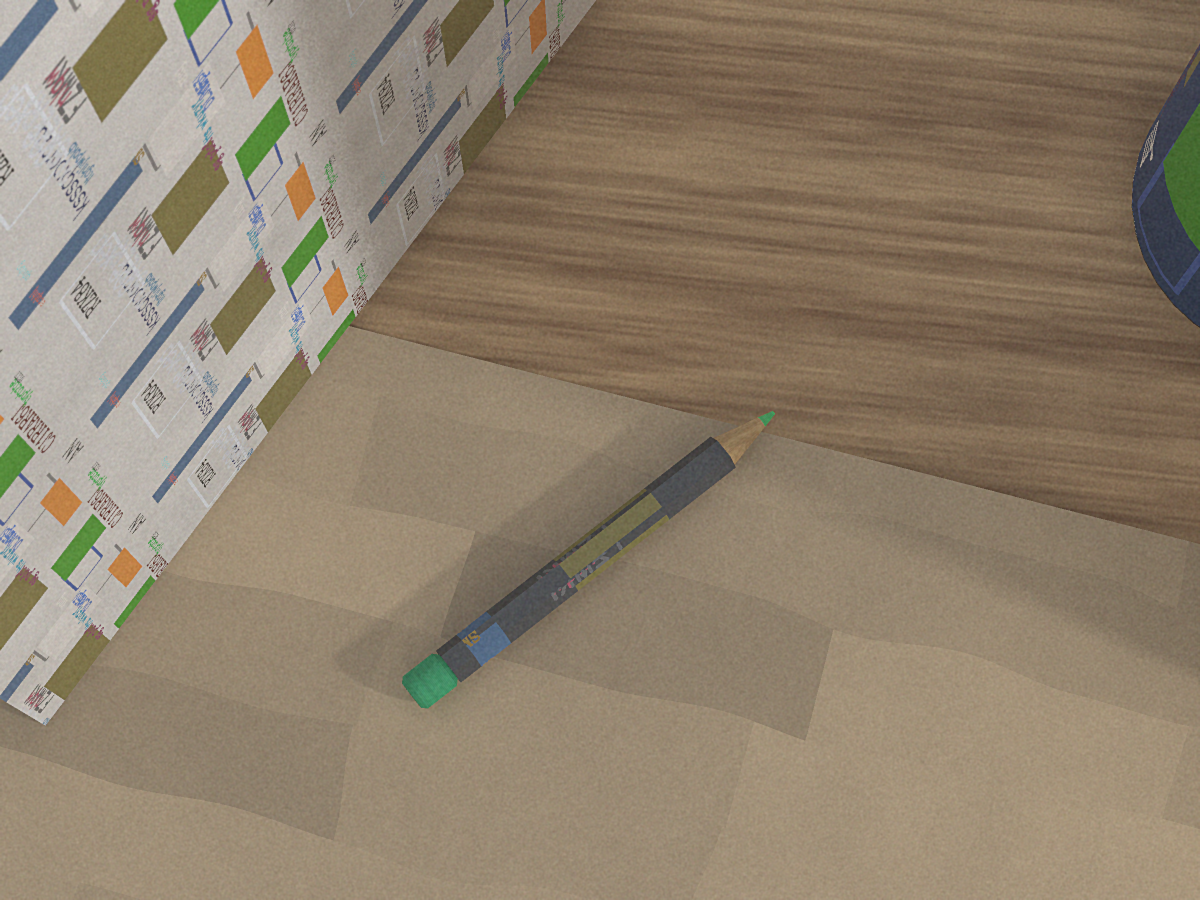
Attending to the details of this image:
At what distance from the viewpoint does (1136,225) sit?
61.1 centimetres

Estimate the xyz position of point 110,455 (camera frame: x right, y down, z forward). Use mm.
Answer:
(-85, 1, 513)

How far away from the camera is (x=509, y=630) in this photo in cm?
59.0

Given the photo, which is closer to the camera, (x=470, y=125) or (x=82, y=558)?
(x=82, y=558)

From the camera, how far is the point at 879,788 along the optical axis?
1.939 feet

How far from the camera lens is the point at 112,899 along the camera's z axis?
1.925 ft

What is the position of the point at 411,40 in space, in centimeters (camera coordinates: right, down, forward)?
(-3.3, -7.2, 51.7)

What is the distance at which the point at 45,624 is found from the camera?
0.54 meters

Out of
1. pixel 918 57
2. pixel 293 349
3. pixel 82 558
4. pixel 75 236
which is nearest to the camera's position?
pixel 75 236

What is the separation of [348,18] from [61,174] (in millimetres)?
86

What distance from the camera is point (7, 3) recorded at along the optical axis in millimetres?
352

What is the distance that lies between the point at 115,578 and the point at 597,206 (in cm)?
13.0

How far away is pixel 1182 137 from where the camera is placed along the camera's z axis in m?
0.56

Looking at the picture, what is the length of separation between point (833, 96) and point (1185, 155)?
91 millimetres

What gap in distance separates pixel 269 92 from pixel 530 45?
14.1cm

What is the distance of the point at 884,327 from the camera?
24.14 inches

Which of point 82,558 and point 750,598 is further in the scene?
point 750,598

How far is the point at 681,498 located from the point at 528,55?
96 mm

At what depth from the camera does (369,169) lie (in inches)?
21.52

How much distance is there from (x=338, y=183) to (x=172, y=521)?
0.09m

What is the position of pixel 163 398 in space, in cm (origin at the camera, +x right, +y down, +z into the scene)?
(-7.7, -0.9, 52.0)

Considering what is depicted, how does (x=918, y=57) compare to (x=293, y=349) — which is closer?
(x=293, y=349)

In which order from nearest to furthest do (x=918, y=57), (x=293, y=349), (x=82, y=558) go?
(x=82, y=558), (x=293, y=349), (x=918, y=57)
